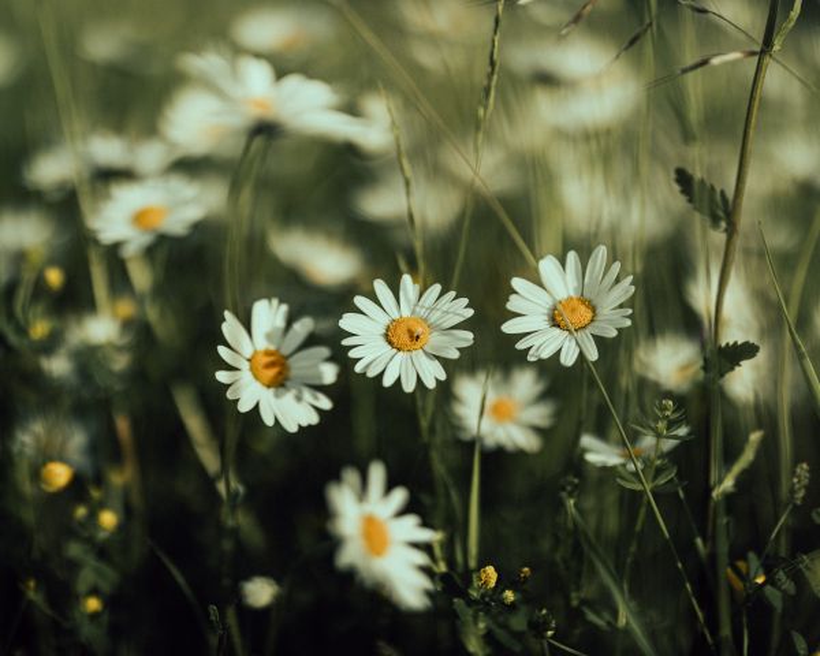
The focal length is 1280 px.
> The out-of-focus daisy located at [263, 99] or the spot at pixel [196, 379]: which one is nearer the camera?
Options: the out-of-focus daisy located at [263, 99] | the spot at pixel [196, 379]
the out-of-focus daisy located at [263, 99]
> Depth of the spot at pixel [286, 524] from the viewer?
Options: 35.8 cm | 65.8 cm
35.8 cm
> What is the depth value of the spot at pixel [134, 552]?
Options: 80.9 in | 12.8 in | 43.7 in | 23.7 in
12.8 in
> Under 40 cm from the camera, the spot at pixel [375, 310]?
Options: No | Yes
Yes
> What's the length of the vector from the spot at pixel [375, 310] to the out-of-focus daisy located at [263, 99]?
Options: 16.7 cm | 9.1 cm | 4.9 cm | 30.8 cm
9.1 cm
